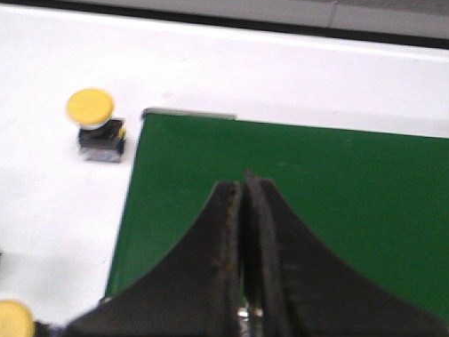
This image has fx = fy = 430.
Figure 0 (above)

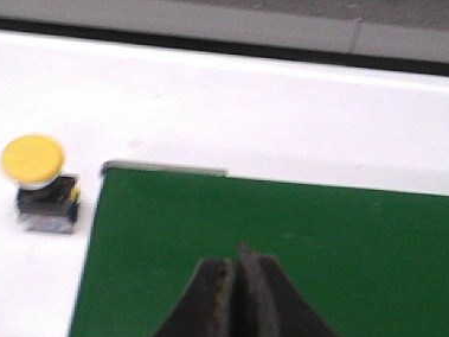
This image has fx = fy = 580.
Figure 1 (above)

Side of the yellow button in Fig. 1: left.
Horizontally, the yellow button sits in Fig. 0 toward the left.
